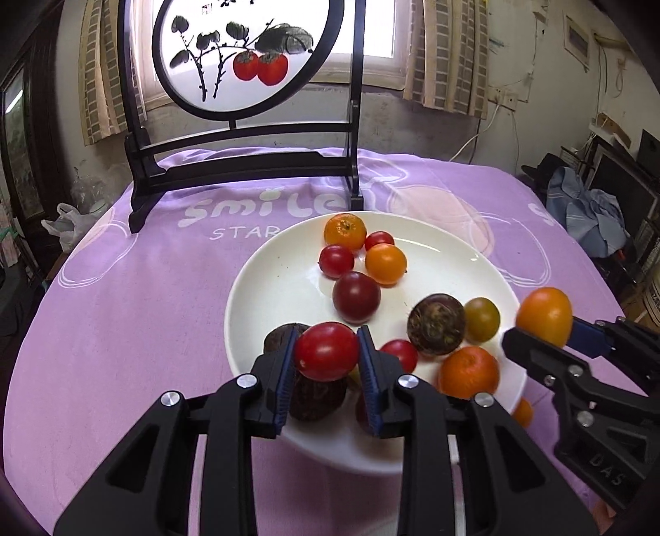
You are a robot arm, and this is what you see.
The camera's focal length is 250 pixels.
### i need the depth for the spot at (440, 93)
589 millimetres.

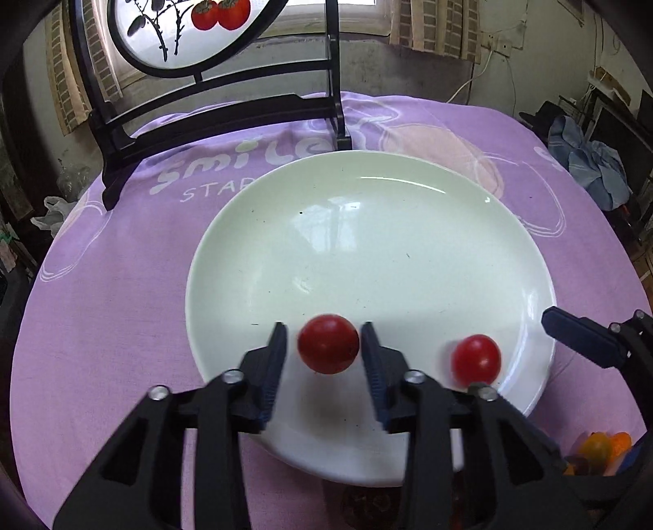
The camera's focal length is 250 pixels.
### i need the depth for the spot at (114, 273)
184 millimetres.

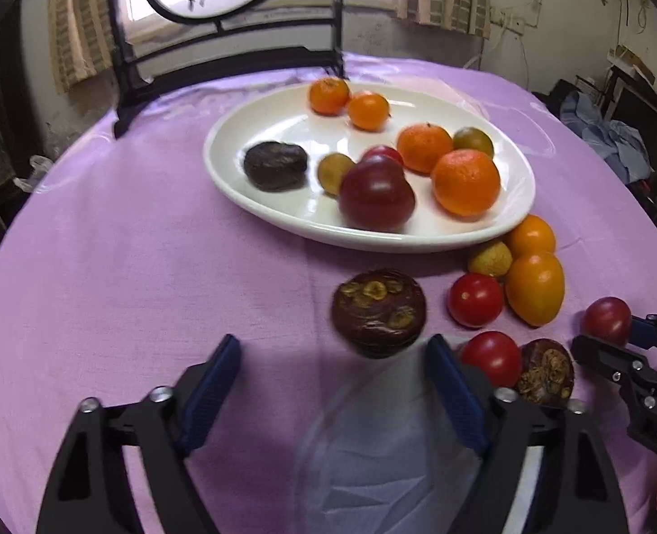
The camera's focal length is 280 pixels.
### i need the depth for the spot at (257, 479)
88 millimetres.

